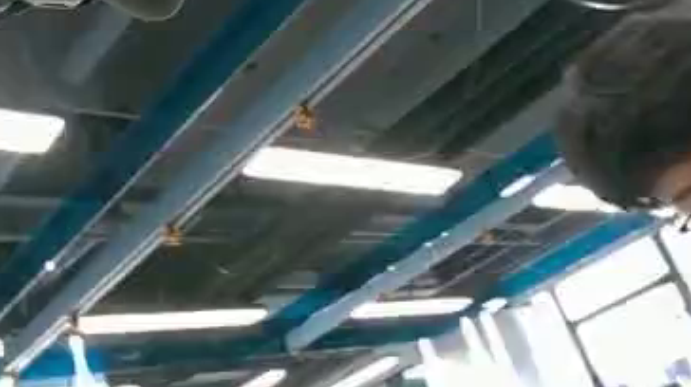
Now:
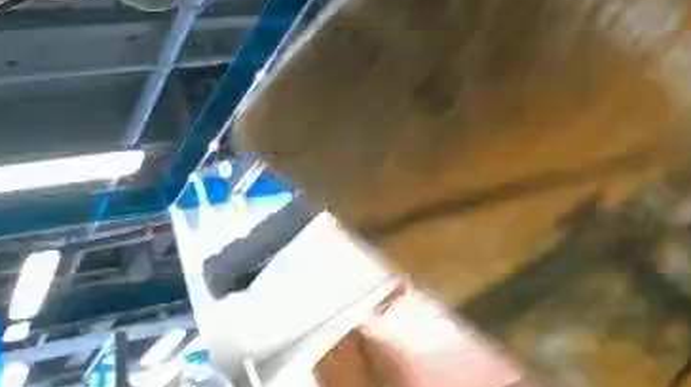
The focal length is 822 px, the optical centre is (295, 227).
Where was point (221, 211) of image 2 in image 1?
out of view
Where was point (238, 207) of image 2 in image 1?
out of view
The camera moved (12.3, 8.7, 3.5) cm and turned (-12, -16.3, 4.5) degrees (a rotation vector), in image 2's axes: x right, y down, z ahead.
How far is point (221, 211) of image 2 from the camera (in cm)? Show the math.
In image 1: out of view, so can't triangulate
Depth ~ 428.6 cm
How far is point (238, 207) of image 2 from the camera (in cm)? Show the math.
In image 1: out of view, so can't triangulate
Depth ~ 429.3 cm
